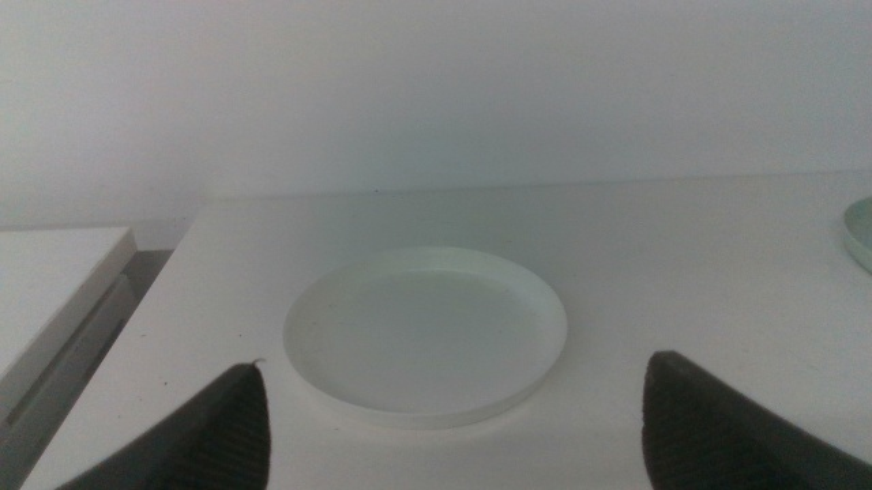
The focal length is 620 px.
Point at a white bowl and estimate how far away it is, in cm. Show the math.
Location: (427, 334)
Edge pixels: (284, 338), (566, 338)
Apparent size = 566 - 284 = 282 px
True size ≈ 18.6 cm
Depth = focal length × true size / apparent size = 620 × 18.6 / 282 = 40.9 cm
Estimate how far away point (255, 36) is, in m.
0.563
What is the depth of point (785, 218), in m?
0.563
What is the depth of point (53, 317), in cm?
46.4
